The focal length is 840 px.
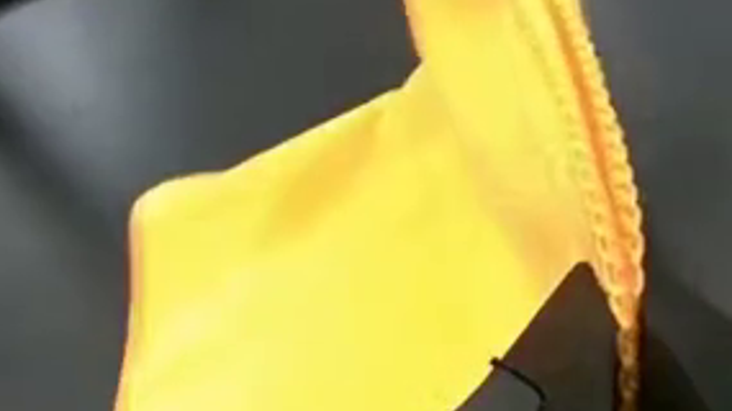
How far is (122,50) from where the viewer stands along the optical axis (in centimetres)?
46.4

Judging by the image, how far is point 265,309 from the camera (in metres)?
0.304

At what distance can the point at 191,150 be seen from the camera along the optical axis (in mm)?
388

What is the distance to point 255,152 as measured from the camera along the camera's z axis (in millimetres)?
368

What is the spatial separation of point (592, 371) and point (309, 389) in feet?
0.697

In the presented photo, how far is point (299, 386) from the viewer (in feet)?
0.916

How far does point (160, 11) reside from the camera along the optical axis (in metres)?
0.471

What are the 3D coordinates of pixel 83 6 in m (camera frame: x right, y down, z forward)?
(-0.159, -0.116, 0.512)

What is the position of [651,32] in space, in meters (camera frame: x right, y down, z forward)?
(0.109, -0.067, 0.303)

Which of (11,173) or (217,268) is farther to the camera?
(11,173)

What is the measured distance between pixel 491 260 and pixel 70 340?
17.7 centimetres

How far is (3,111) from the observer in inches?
18.78

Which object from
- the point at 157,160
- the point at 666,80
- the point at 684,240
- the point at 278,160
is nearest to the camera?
the point at 684,240

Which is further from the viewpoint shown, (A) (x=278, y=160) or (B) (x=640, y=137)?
(A) (x=278, y=160)

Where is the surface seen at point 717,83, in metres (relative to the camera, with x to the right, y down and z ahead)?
(0.124, -0.043, 0.275)

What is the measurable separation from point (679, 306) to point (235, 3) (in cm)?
39.0

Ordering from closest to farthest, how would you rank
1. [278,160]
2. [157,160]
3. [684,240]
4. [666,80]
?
[684,240] → [666,80] → [278,160] → [157,160]

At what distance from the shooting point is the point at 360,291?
0.288m

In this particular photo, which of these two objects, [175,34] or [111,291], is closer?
[111,291]

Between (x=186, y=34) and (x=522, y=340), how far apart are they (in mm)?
393

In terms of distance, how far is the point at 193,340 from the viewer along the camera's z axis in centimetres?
31.2

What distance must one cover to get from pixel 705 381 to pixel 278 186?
26.7cm
